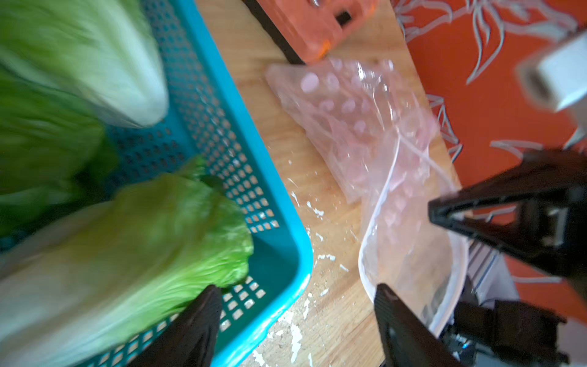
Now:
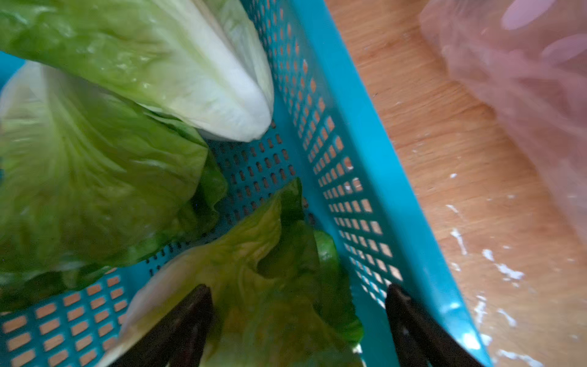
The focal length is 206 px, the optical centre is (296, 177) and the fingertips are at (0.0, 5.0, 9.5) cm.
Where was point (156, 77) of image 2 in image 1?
[77, 54]
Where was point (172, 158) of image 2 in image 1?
[65, 124]
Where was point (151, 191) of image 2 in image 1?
[44, 144]
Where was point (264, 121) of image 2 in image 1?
[160, 111]
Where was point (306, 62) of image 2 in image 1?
[204, 74]
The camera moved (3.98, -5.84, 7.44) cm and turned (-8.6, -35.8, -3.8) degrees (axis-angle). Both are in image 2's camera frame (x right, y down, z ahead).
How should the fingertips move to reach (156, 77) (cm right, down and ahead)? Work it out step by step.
Match in image 1: (77, 54)
Lens distortion: small
Corrected for the turn = (77, 54) rotated by (8.6, 35.8, 3.8) degrees = (255, 48)
Shift in x = 255 − 156 = 99 px
Pixels from centre = 255 − 296 = -41 px
Depth = (focal length × move right − pixels from centre × move ahead) ÷ shift = (206 × 3.98 − (-41) × 7.44) ÷ 99 = (819.88 − (-305.04)) ÷ 99 = 1124.92 ÷ 99 = 11.4 cm
Right of the camera ≈ -7.8 cm
Down from the camera ≈ -5.2 cm
From the fingertips = (right, down, depth) − fingertips = (-7.8, -5.2, 11.4) − (0.0, 5.0, 9.5) = (-7.8, -10.2, 1.9) cm
Would the fingertips close on that exact spot? no
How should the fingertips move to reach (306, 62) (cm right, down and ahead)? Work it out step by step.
Match in image 1: (204, 74)
Lens distortion: small
Corrected for the turn = (204, 74) rotated by (8.6, 35.8, 3.8) degrees = (345, 38)
Shift in x = 345 − 306 = 39 px
Pixels from centre = 345 − 296 = 49 px
Depth = (focal length × move right − pixels from centre × move ahead) ÷ shift = (206 × 3.98 − 49 × 7.44) ÷ 39 = (819.88 − 364.56) ÷ 39 = 455.32 ÷ 39 = 11.7 cm
Right of the camera ≈ 0.5 cm
Down from the camera ≈ -6.1 cm
From the fingertips = (right, down, depth) − fingertips = (0.5, -6.1, 11.7) − (0.0, 5.0, 9.5) = (0.5, -11.1, 2.2) cm
Would the fingertips close on that exact spot? no
